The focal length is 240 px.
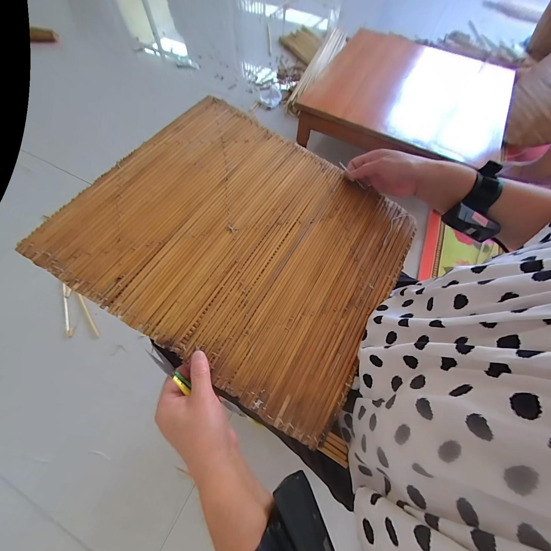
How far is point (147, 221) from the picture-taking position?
13.30 inches

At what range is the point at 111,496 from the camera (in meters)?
0.577

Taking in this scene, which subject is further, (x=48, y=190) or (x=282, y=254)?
(x=48, y=190)

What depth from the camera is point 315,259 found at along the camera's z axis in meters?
0.370

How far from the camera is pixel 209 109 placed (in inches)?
16.87

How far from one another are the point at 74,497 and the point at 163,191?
0.752m

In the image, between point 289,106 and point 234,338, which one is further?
point 289,106

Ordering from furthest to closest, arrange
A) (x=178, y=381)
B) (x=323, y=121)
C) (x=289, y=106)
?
(x=289, y=106) → (x=323, y=121) → (x=178, y=381)

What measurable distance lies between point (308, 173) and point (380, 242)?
17.5 cm

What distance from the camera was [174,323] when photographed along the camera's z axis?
306 millimetres

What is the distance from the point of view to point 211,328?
31.5 centimetres

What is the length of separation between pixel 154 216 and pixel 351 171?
328 millimetres

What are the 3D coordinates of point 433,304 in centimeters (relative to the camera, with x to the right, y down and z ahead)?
(18.5, 3.3, 27.9)

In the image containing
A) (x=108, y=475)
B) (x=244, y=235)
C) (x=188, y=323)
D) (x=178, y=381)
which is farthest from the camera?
(x=108, y=475)

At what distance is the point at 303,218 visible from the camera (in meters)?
0.391

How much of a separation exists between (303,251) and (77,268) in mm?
303

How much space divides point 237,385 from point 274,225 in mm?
234

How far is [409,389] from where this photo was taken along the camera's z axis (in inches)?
8.95

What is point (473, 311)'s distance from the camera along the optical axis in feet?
0.726

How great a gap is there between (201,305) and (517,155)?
167.7cm

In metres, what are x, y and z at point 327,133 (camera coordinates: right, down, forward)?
(0.225, -0.609, 1.029)

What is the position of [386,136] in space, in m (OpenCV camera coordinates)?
(0.431, -0.539, 0.926)

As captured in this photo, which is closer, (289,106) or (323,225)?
(323,225)
